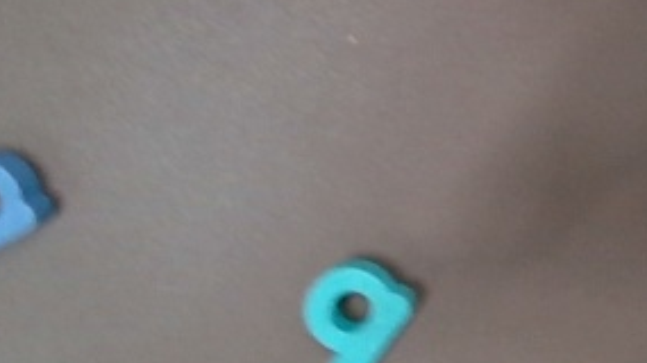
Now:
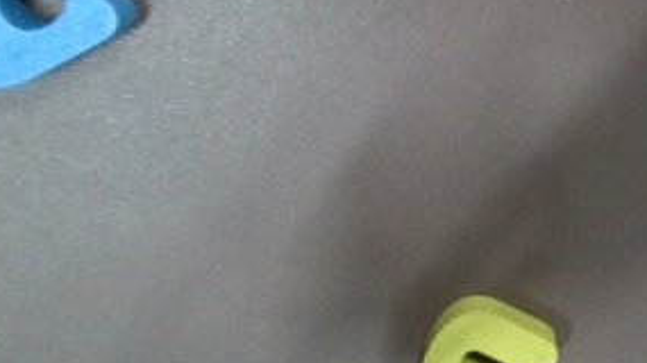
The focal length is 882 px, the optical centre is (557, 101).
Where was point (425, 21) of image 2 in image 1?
[253, 217]
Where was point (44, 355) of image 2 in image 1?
out of view
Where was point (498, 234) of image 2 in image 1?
out of view
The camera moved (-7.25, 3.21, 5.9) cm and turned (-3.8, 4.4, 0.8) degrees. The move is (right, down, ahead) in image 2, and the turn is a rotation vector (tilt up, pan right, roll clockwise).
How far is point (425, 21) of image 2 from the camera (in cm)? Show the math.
Same point in image 1: (253, 217)
Lens distortion: small
With the camera's turn undone = (253, 217) rotated by (3.8, -4.4, -0.8) degrees = (179, 165)
Shift in x = 179 - 425 = -246 px
Pixels from centre = 179 - 557 = -378 px
Depth = (focal length * move right - pixels from centre * move ahead) / shift = (882 * (-7.25) - (-378) * 5.9) / (-246) = (-6394.5 - (-2230.2)) / (-246) = -4164.3 / (-246) = 16.9 cm
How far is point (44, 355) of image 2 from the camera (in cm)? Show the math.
Same point in image 1: out of view, so can't triangulate
Estimated depth ~ 17.7 cm
